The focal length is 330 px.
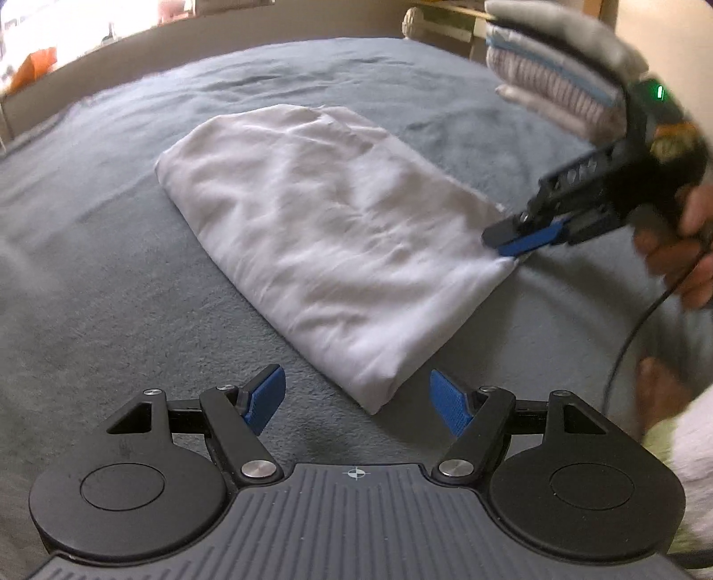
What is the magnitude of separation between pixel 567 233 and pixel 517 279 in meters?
0.056

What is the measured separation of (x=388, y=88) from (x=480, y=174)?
0.277 metres

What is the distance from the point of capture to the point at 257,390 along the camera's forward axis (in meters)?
0.108

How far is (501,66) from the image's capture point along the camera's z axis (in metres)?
0.506

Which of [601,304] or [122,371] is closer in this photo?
[122,371]

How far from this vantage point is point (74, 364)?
0.157 m

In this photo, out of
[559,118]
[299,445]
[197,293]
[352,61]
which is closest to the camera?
[299,445]

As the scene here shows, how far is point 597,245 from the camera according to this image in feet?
0.875

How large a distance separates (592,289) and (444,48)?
1642 millimetres

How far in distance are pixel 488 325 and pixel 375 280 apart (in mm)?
81

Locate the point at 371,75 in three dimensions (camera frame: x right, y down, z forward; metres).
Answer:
(0.026, -0.403, 0.522)

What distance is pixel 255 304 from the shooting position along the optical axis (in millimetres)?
190

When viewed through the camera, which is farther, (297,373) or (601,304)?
(601,304)

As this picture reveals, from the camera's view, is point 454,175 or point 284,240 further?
point 454,175

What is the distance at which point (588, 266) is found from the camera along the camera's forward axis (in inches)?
9.78

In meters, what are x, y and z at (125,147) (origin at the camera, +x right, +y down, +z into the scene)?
(-0.309, -0.195, 0.335)

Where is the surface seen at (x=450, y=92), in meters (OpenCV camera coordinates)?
(0.163, -0.352, 0.493)

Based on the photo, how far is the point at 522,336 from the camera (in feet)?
0.664

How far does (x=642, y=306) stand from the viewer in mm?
227

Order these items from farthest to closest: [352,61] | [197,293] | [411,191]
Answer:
1. [352,61]
2. [411,191]
3. [197,293]

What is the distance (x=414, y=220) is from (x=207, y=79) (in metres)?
0.570

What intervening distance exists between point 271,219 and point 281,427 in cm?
13.0

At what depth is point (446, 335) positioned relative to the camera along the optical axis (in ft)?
0.614
